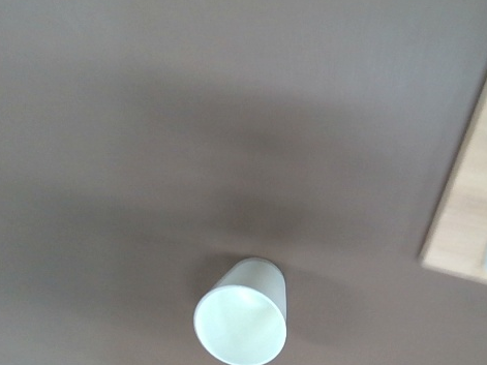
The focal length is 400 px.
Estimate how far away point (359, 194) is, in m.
0.357
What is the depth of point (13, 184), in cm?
39.9
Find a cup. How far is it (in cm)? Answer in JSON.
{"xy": [240, 314], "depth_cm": 38.8}
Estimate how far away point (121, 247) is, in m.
0.408
